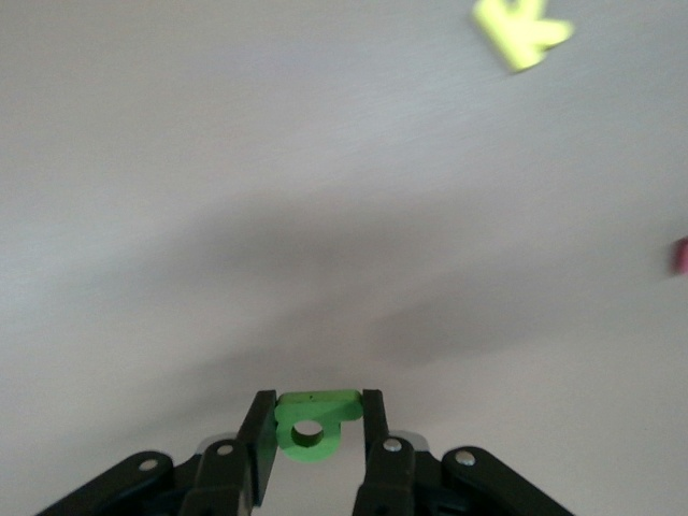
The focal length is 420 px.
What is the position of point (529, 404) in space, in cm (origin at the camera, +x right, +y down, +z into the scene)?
(9.1, 7.2, 20.4)

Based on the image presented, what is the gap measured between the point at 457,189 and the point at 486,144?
0.075ft

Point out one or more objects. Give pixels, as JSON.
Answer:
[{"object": "green letter", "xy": [311, 423]}]

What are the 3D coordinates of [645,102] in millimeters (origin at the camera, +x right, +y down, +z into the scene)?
(127, -67, 175)

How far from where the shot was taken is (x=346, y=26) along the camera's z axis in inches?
6.90

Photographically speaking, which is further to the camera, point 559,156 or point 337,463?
point 337,463

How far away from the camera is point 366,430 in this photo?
129mm

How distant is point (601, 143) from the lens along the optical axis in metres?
0.179

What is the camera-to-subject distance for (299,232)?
193 millimetres

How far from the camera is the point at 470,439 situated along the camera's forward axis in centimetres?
20.9

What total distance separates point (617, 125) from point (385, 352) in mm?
144

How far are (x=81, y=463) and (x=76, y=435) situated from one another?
17mm

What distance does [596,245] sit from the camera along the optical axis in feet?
0.616

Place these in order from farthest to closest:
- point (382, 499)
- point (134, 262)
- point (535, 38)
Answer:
point (134, 262) > point (535, 38) > point (382, 499)

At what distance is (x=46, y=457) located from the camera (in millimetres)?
223

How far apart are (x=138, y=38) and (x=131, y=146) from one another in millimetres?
47

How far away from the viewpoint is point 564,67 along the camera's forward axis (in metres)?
0.174
